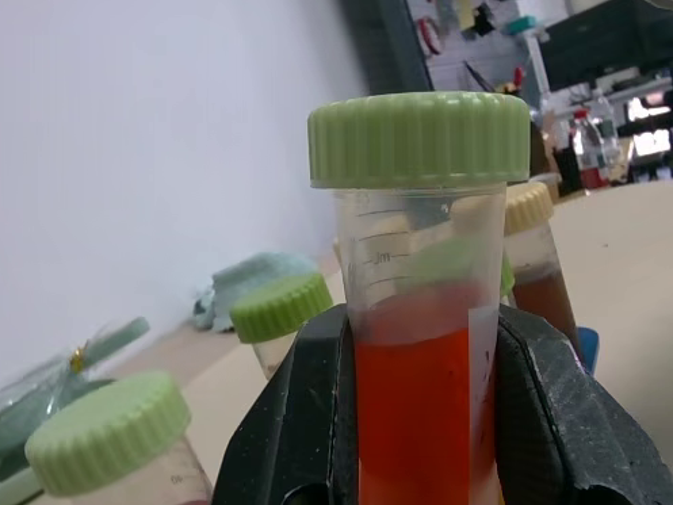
- the spot at pixel 475,333 distance to camera: 7.7 cm
- range the spot at pixel 423,201 to the spot at pixel 188,302: 73.1 cm
- more distant of the spot at pixel 25,394 / the spot at pixel 188,302: the spot at pixel 188,302
- distant one of the spot at pixel 168,7, the spot at pixel 287,368: the spot at pixel 168,7
- the spot at pixel 327,150 observed depth: 7.7 cm
- the spot at pixel 168,7 ↔ the spot at pixel 287,368 distance: 89.1 cm
- range to the spot at pixel 423,201: 7.4 cm
